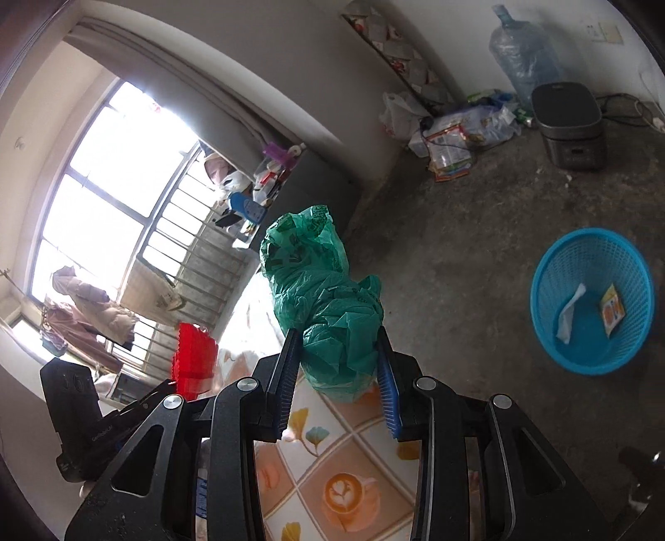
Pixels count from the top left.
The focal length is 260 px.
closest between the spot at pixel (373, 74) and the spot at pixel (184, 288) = The spot at pixel (373, 74)
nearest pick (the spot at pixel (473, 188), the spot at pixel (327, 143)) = The spot at pixel (473, 188)
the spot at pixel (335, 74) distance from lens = 959 mm
